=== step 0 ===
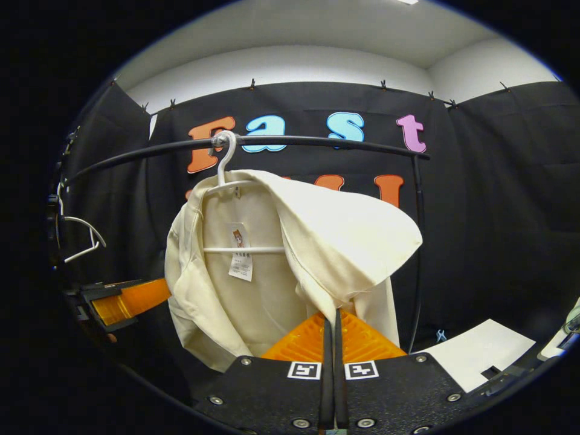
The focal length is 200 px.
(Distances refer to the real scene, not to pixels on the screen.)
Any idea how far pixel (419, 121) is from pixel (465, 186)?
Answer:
571 mm.
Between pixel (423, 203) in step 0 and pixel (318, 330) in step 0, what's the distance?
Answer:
396 mm.
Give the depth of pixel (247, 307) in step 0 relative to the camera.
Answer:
274 mm.
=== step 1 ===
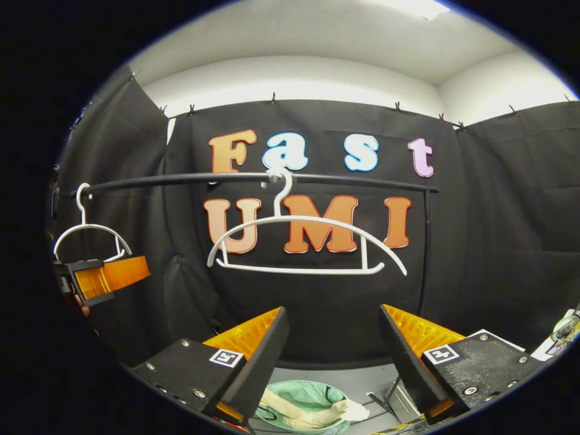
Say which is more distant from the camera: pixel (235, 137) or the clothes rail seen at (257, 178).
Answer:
Pixel (235, 137).
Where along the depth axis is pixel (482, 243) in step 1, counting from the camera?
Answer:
776 mm.
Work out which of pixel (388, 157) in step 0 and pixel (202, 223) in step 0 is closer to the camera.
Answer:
Pixel (202, 223) in step 0.
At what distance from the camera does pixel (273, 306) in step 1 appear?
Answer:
918 mm.
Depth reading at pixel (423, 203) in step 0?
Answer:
357 mm.
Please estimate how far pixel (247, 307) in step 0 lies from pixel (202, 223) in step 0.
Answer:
167 mm.
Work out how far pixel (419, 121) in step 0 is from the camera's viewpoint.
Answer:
853 mm.
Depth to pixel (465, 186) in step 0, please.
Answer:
831 mm.
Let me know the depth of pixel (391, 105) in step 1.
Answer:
1045 mm.
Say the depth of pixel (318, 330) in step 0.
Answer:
107 mm.
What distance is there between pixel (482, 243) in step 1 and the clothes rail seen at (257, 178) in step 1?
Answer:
1397 mm.
